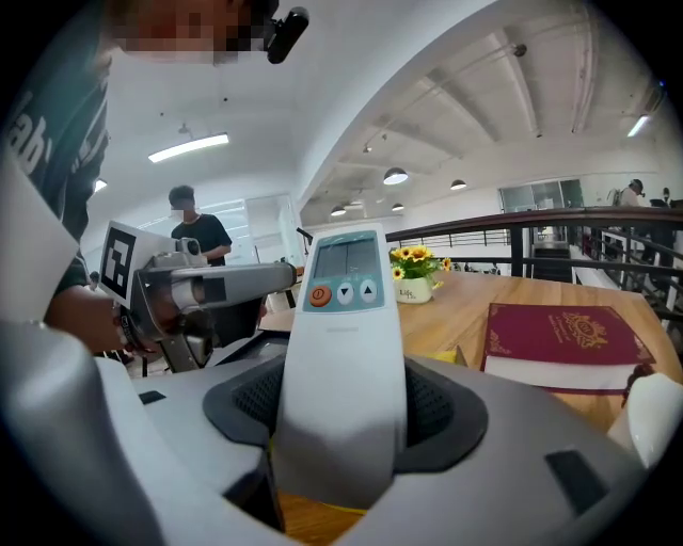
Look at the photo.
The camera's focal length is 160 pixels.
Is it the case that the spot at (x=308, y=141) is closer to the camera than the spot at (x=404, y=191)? yes
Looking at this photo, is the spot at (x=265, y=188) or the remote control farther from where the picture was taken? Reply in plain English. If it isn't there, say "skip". Seen from the camera, of the spot at (x=265, y=188) and the remote control the further one is the spot at (x=265, y=188).
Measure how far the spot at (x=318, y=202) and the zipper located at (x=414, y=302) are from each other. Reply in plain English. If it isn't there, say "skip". skip
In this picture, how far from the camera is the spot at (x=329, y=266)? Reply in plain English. Relative to the camera, the spot at (x=329, y=266) sits at a depth of 0.3ft.
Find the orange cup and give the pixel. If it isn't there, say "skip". skip
